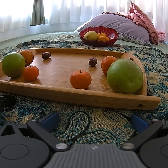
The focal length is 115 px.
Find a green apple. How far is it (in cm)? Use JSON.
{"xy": [124, 76], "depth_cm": 15.1}
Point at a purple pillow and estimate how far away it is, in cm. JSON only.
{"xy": [119, 25], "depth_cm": 85.7}
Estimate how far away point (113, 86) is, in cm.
15.8
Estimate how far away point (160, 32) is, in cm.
114.3
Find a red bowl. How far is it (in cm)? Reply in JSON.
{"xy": [99, 43], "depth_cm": 52.4}
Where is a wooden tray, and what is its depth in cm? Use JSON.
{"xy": [65, 93], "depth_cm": 15.5}
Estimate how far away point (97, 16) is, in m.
1.000
